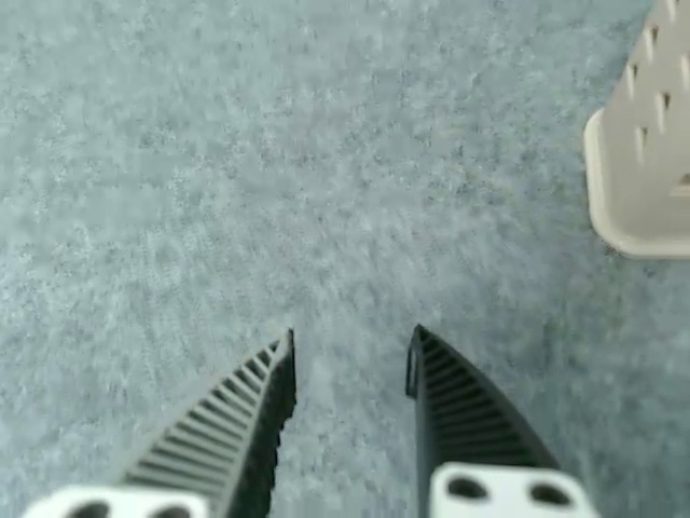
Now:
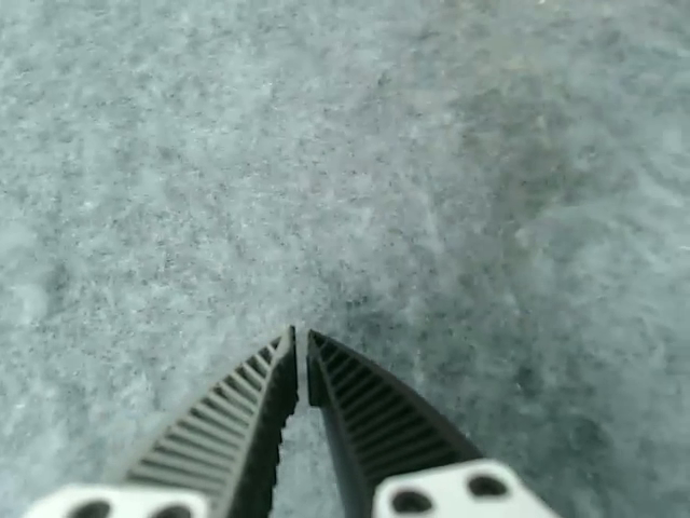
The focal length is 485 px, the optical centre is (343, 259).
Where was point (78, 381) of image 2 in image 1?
out of view
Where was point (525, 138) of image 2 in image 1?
[684, 417]
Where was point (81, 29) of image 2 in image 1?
[272, 214]
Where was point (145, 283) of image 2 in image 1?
[303, 478]
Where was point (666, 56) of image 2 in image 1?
out of view
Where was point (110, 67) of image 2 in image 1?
[294, 256]
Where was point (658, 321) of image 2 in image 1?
out of view
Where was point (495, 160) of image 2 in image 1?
[654, 433]
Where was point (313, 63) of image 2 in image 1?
[480, 293]
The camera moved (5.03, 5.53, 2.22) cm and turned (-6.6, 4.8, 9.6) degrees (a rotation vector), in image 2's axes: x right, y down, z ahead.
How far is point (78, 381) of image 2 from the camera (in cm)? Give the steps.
Match in image 1: out of view, so can't triangulate
Depth by eye ≈ 16.4 cm
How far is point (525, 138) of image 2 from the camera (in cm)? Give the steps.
Match in image 1: (684, 417)
Lens distortion: small
With the camera's turn undone = (684, 417) rotated by (6.6, -4.8, -9.6) degrees = (635, 300)
Parallax in y = 300 - 138 = 162 px
Pixels from centre = 300 - 259 = 41 px
Depth = (focal length * move down - pixels from centre * move ahead) / parallax = (485 * 5.53 - 41 * 2.22) / 162 = (2682.05 - 91.02) / 162 = 2591.03 / 162 = 16.0 cm
